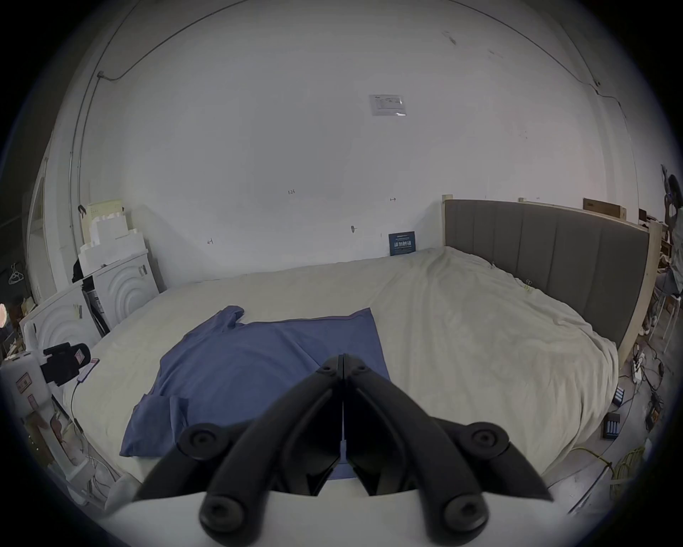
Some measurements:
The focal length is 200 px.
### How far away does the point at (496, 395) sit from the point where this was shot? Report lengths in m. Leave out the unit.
0.254

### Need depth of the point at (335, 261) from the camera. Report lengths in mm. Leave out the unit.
1287

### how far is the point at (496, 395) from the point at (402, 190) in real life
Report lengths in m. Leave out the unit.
1.170

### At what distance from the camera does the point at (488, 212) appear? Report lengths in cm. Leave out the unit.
68.7

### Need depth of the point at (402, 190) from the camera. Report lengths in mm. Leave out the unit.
1154

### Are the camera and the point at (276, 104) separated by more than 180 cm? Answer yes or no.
no

